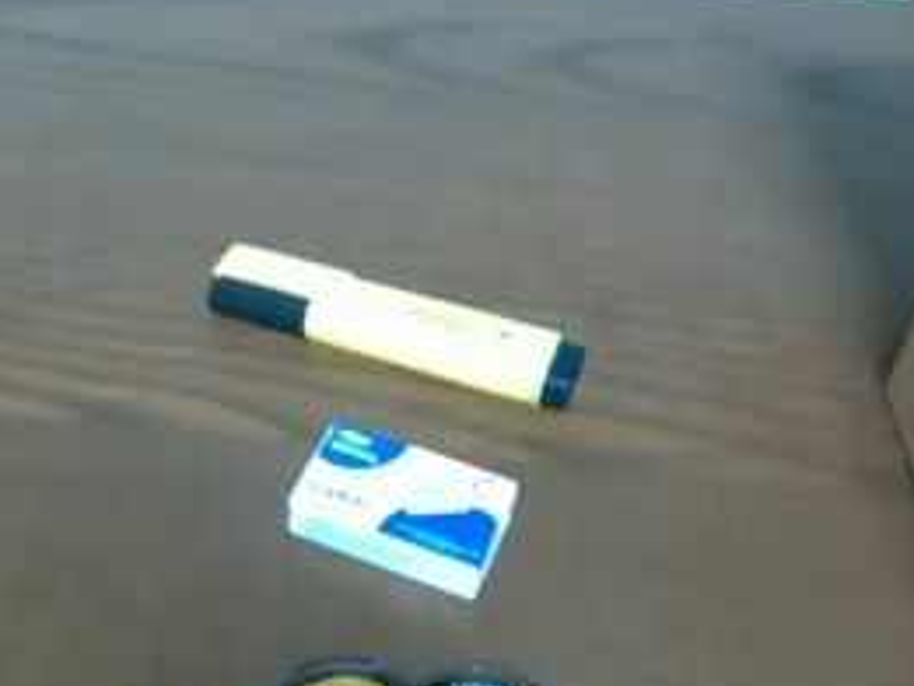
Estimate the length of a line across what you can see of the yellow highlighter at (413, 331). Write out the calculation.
Actual size ≈ 11.4 cm
Endpoints: (215, 273), (575, 378)
Apparent size = √((575 − 215)² + (378 − 273)²) = 375 px
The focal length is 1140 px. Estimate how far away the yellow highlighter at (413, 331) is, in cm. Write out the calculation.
Depth = focal length × actual size ÷ apparent size = 1140 × 11.4 ÷ 375 = 34.7 cm
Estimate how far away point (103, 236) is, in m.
0.394
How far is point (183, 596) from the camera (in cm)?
28.3
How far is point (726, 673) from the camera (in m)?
0.274
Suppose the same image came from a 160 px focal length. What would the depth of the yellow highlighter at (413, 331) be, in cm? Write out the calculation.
Depth = focal length × actual size ÷ apparent size = 160 × 11.4 ÷ 375 = 4.9 cm
